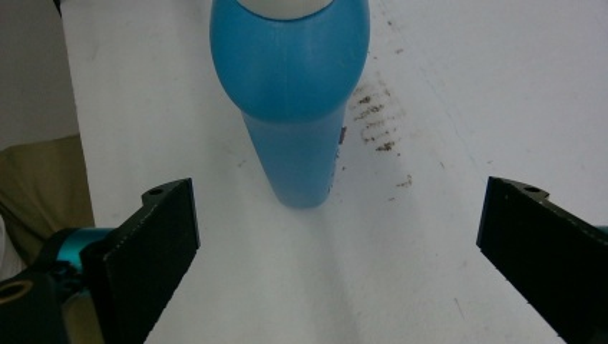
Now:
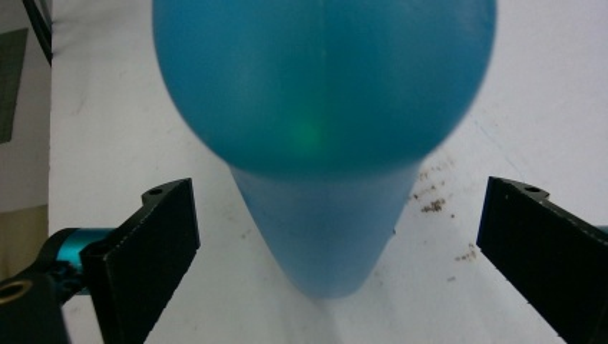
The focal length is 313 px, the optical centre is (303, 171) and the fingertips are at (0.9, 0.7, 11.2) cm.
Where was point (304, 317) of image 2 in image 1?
[284, 222]
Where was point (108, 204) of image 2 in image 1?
[128, 139]
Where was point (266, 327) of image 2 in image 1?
[256, 228]
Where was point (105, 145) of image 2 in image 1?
[120, 89]
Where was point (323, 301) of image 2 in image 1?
[298, 211]
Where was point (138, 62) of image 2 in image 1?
[142, 12]
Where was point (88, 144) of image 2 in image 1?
[105, 87]
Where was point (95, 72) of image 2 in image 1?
[102, 20]
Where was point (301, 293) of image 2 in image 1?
[283, 204]
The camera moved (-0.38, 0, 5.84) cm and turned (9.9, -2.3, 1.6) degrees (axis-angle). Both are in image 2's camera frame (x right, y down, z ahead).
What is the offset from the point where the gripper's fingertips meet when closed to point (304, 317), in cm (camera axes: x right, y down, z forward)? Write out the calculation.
In image 1: (284, 222)
Lens distortion: small
Without the rotation = (284, 222) rotated by (-9.9, 2.3, -1.6) degrees = (298, 280)
Shift in y = 280 - 317 = -37 px
Pixels from centre = 280 - 171 = 109 px
Depth = (focal length * move down - pixels from centre * move ahead) / shift = (313 * 0 - 109 * 5.84) / (-37) = (0 - 636.56) / (-37) = -636.56 / (-37) = 17.2 cm
Right of the camera = (x - centre x) * depth / focal length = (304 - 303) * 17.2 / 313 = 0.1 cm
Down from the camera = (y - centre y) * depth / focal length = (317 - 171) * 17.2 / 313 = 8.0 cm
From the fingertips = (right, down, depth) - fingertips = (0.1, 8.0, 17.2) - (0.9, 0.7, 11.2) = (-0.8, 7.3, 6.0) cm
Between the fingers? no
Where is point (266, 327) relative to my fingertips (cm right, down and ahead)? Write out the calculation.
In image 1: (256, 228)
Lens distortion: small
Without the rotation = (256, 228) rotated by (-9.9, 2.3, -1.6) degrees = (269, 287)
Shift in y = 287 - 327 = -40 px
Pixels from centre = 287 - 171 = 116 px
Depth = (focal length * move down - pixels from centre * move ahead) / shift = (313 * 0 - 116 * 5.84) / (-40) = (0 - 677.44) / (-40) = -677.44 / (-40) = 16.9 cm
Right of the camera = (x - centre x) * depth / focal length = (266 - 303) * 16.9 / 313 = -2.0 cm
Down from the camera = (y - centre y) * depth / focal length = (327 - 171) * 16.9 / 313 = 8.4 cm
From the fingertips = (right, down, depth) - fingertips = (-2.0, 8.4, 16.9) - (0.9, 0.7, 11.2) = (-2.9, 7.7, 5.7) cm
Between the fingers? no
